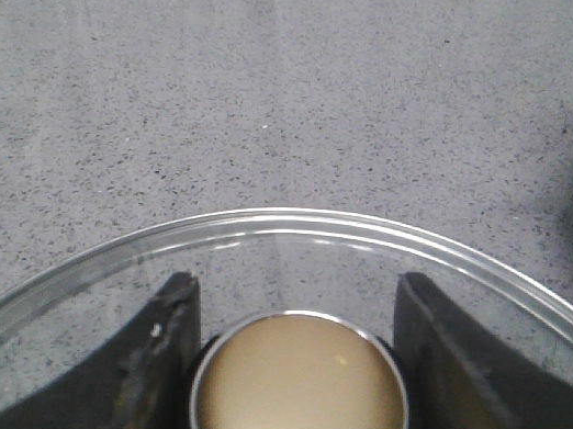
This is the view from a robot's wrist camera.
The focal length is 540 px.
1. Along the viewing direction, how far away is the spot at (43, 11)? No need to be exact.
The spot at (43, 11) sits about 41 cm away.
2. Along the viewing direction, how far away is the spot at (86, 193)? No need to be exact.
The spot at (86, 193) sits about 25 cm away.
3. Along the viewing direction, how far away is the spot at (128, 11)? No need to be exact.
The spot at (128, 11) sits about 42 cm away.
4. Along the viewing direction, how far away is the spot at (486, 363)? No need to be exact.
The spot at (486, 363) sits about 8 cm away.
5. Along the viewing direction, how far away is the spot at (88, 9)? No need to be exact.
The spot at (88, 9) sits about 42 cm away.
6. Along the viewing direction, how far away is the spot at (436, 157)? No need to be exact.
The spot at (436, 157) sits about 28 cm away.
